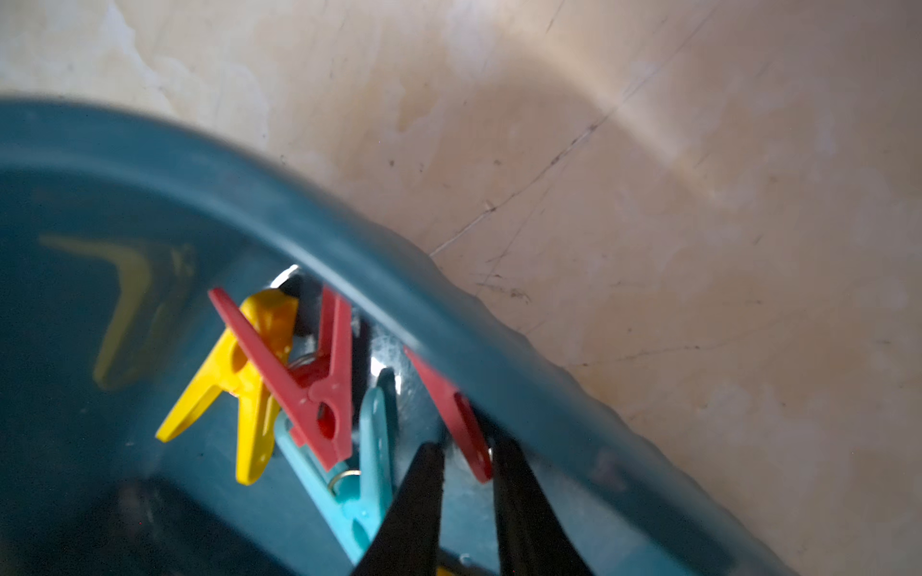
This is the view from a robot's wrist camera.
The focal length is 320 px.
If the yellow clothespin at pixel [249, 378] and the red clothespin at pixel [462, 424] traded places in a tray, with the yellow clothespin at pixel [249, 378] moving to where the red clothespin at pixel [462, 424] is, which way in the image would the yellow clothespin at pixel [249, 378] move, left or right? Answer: right
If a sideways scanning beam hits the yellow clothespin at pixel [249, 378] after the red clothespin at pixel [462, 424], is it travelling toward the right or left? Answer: left
